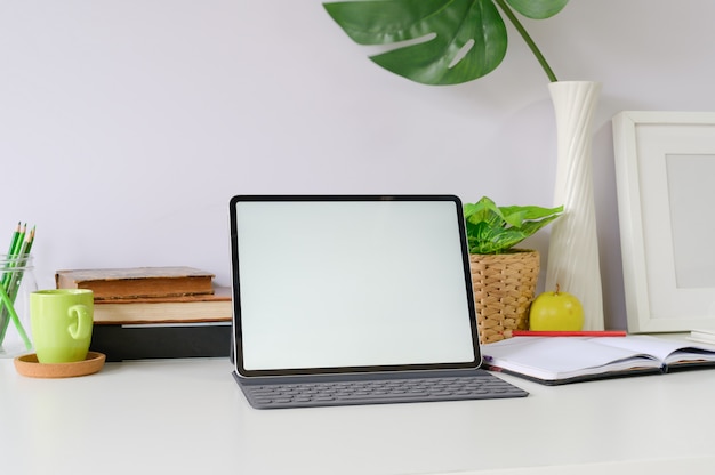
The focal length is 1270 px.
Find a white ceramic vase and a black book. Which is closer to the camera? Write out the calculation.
White ceramic vase: at (575, 200), depth ≈ 163.3 cm
Black book: at (161, 340), depth ≈ 145.1 cm
Compare the depths: 145.1 < 163.3
Closer to the camera: black book
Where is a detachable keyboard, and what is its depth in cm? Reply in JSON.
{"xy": [378, 391], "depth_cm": 127.7}
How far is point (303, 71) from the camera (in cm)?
163.1
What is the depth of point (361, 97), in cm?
165.5
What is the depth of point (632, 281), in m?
1.664
